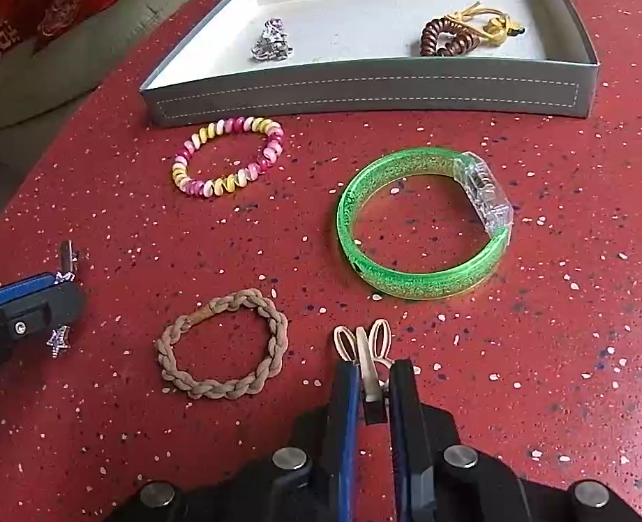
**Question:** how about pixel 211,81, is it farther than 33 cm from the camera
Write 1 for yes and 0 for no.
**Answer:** 0

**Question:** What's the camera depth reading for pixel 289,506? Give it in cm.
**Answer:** 6.8 cm

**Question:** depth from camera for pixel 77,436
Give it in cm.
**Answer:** 17.4 cm

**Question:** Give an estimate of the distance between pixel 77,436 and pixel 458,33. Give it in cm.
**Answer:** 32.7 cm

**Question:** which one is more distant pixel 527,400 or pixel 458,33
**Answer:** Pixel 458,33

